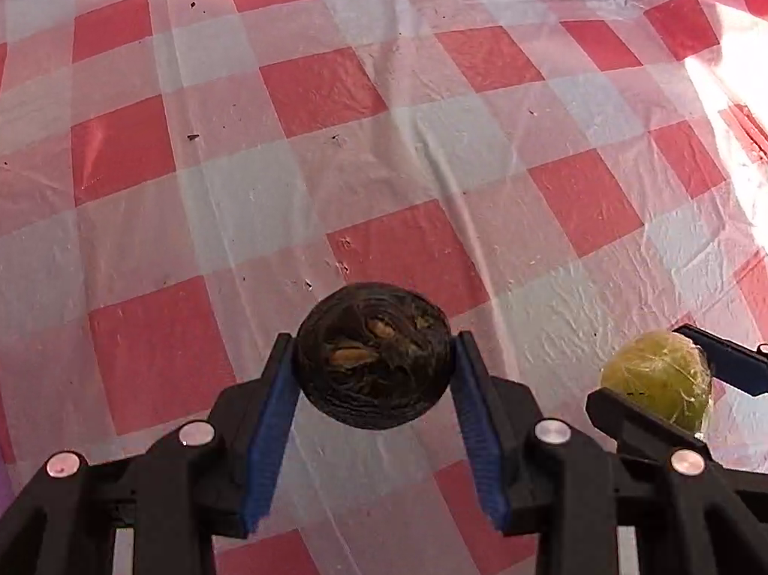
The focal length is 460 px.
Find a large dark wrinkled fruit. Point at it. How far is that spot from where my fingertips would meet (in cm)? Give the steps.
Where the fingertips would meet: at (376, 354), depth ≈ 13.1 cm
Large dark wrinkled fruit: at (372, 347), depth ≈ 10.6 cm
Ahead = object depth - fingertip depth = 10.6 - 13.1 = -2.5 cm
Right of the fingertips ≈ -0.1 cm
Down from the fingertips ≈ -0.8 cm
Total distance = √(ahead² + right² + down²) = √((-2.5)² + (-0.1)² + (-0.8)²) = 2.6 cm
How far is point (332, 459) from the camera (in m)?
0.16
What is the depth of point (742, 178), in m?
0.27
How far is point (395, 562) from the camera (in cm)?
14.7
